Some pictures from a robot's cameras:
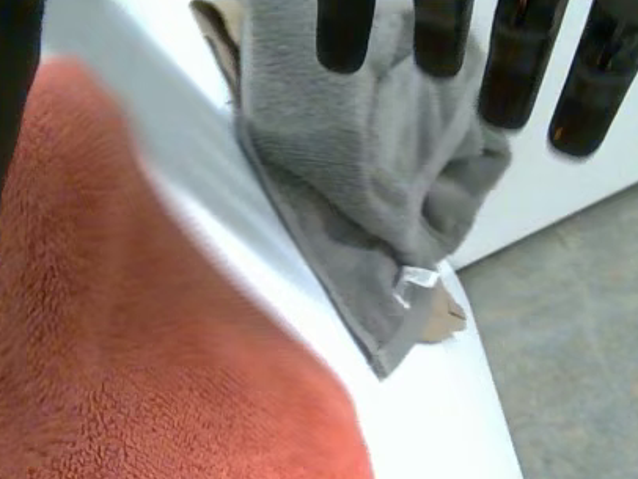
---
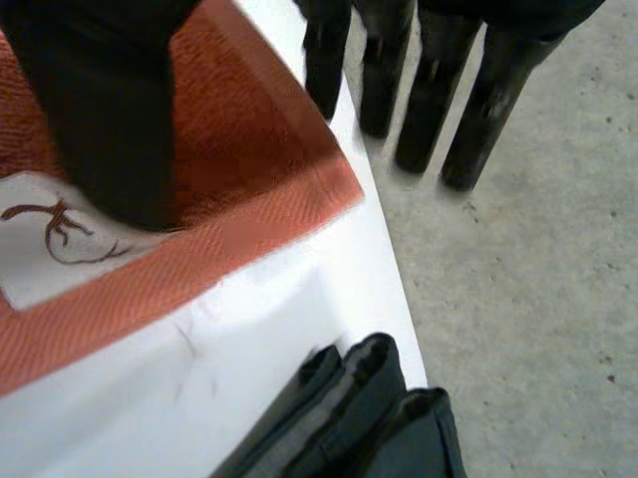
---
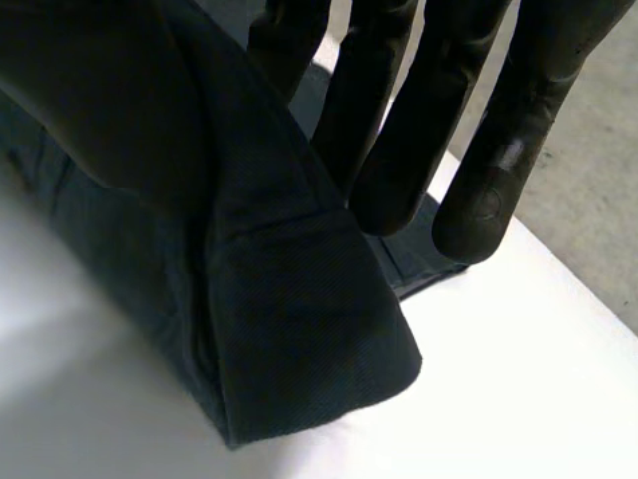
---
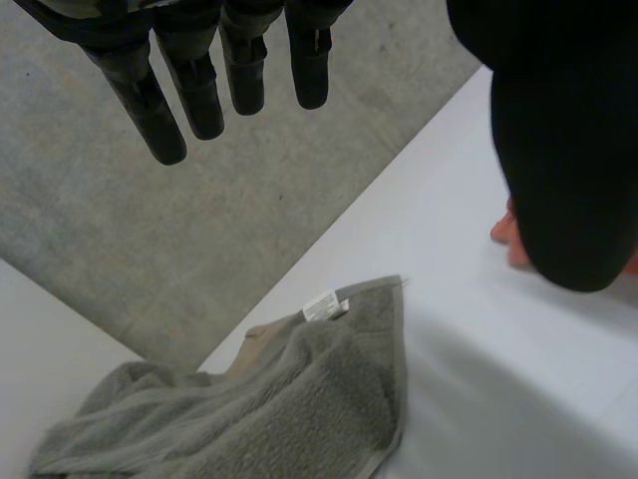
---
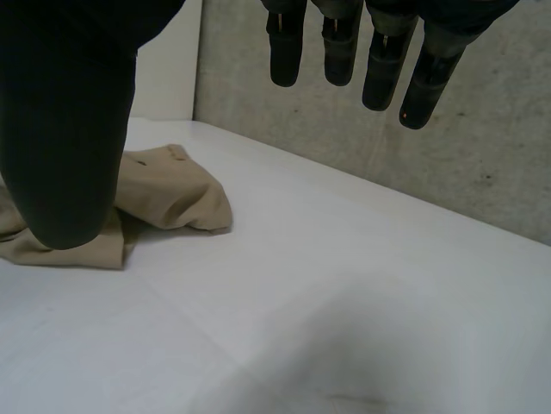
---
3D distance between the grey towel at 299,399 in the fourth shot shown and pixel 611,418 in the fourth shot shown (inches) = 6.6
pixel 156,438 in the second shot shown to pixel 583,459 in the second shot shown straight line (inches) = 21.4
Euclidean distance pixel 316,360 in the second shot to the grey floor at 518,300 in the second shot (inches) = 13.4
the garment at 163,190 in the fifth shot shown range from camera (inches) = 13.7
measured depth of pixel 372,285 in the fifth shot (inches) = 13.1
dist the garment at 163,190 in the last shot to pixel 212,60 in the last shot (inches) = 27.8
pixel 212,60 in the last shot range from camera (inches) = 37.0
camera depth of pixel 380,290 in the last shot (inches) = 12.9
